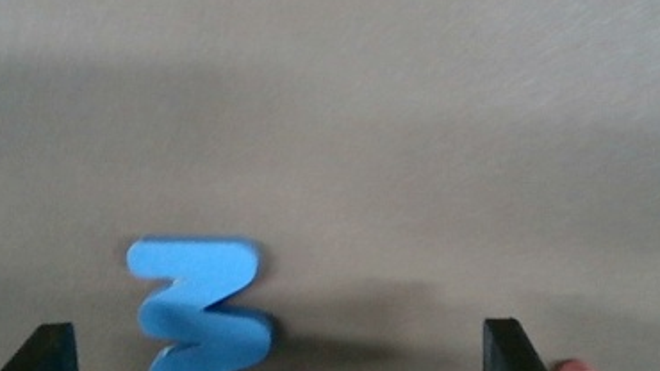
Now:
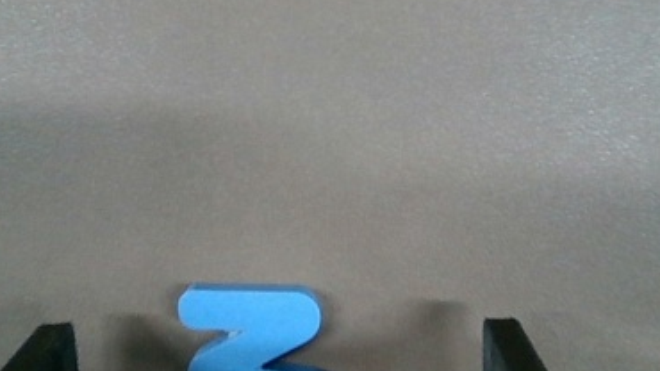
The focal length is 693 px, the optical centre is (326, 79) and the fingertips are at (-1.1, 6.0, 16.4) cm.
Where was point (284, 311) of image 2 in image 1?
[223, 261]
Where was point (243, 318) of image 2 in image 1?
[186, 267]
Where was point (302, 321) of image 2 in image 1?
[239, 270]
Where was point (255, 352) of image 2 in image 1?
[198, 297]
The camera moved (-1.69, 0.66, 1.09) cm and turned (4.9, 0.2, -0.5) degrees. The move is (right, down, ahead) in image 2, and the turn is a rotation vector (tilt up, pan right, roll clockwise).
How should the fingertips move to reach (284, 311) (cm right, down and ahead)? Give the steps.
In image 1: (223, 261)
Lens distortion: small
With the camera's turn undone = (223, 261) rotated by (-4.9, -0.2, 0.5) degrees = (216, 325)
Parallax in x = 216 - 284 = -68 px
Pixels from centre = 216 - 326 = -110 px
Depth = (focal length * move right - pixels from centre * move ahead) / parallax = (693 * (-1.69) - (-110) * 1.09) / (-68) = (-1171.17 - (-119.9)) / (-68) = -1051.27 / (-68) = 15.5 cm
Right of the camera = (x - centre x) * depth / focal length = (284 - 326) * 15.5 / 693 = -0.9 cm
Down from the camera = (y - centre y) * depth / focal length = (311 - 79) * 15.5 / 693 = 5.2 cm
From the fingertips = (right, down, depth) - fingertips = (-0.9, 5.2, 15.5) - (-1.1, 6.0, 16.4) = (0.2, -0.8, -0.9) cm
Would the fingertips close on that exact spot? yes
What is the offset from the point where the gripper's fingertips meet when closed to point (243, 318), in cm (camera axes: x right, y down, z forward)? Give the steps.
In image 1: (186, 267)
Lens distortion: small
With the camera's turn undone = (186, 267) rotated by (-4.9, -0.2, 0.5) degrees = (178, 331)
Parallax in x = 178 - 243 = -65 px
Pixels from centre = 178 - 326 = -148 px
Depth = (focal length * move right - pixels from centre * move ahead) / parallax = (693 * (-1.69) - (-148) * 1.09) / (-65) = (-1171.17 - (-161.32)) / (-65) = -1009.85 / (-65) = 15.5 cm
Right of the camera = (x - centre x) * depth / focal length = (243 - 326) * 15.5 / 693 = -1.9 cm
Down from the camera = (y - centre y) * depth / focal length = (318 - 79) * 15.5 / 693 = 5.3 cm
From the fingertips = (right, down, depth) - fingertips = (-1.9, 5.3, 15.5) - (-1.1, 6.0, 16.4) = (-0.8, -0.7, -0.9) cm
Would the fingertips close on that exact spot? yes
